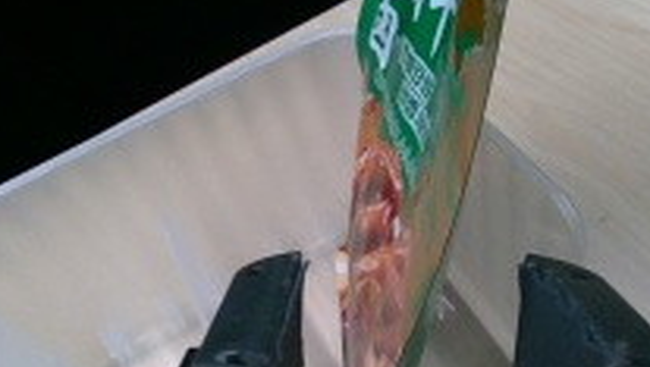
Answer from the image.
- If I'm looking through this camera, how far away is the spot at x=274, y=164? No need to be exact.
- About 0.27 m from the camera.
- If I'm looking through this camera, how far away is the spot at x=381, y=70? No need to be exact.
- About 0.20 m from the camera.
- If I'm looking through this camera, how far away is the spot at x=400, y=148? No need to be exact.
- About 0.17 m from the camera.
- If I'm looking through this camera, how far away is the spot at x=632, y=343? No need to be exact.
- About 0.07 m from the camera.
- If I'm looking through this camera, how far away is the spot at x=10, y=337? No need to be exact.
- About 0.25 m from the camera.
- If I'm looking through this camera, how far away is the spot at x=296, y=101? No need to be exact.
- About 0.26 m from the camera.
